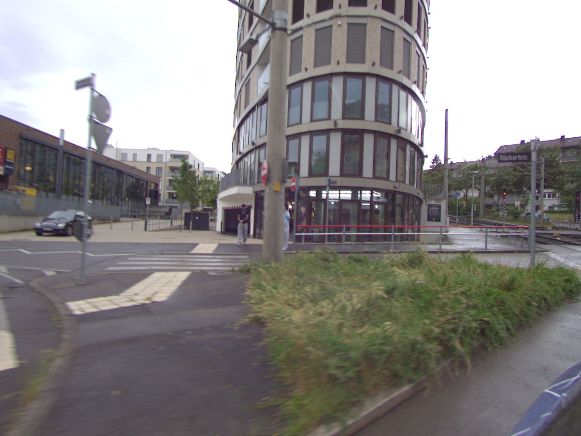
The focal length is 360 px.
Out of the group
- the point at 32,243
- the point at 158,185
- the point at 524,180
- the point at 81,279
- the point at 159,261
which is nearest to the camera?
the point at 81,279

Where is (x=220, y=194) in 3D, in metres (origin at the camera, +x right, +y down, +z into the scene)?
(-5.64, -1.81, 28.76)

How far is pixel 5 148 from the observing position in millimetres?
28637

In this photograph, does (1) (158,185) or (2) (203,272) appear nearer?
(2) (203,272)

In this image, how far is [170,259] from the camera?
461 inches

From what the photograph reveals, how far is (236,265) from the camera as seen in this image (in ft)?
35.7

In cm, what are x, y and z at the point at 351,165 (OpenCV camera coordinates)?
(310, -261, 1873)

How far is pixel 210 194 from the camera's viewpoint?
51.4m

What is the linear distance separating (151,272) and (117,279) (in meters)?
1.25

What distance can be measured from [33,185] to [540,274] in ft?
126

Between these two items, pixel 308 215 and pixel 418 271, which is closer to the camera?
pixel 418 271

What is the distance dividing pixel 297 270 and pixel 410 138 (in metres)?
15.4

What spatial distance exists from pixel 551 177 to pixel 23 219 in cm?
5690

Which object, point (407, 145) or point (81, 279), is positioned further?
point (407, 145)

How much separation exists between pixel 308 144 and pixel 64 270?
13571 mm

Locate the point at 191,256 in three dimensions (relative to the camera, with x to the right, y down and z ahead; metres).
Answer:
(-3.61, 1.34, 12.90)

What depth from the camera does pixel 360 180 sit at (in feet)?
60.7

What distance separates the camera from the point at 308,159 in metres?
19.4

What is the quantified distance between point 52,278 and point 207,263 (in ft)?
13.9

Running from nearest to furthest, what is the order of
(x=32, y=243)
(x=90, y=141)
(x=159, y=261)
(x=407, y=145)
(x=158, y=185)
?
1. (x=90, y=141)
2. (x=159, y=261)
3. (x=32, y=243)
4. (x=407, y=145)
5. (x=158, y=185)

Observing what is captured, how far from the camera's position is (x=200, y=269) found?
32.2 ft

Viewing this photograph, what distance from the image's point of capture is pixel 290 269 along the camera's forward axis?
752 centimetres

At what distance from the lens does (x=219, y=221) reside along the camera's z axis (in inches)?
1191
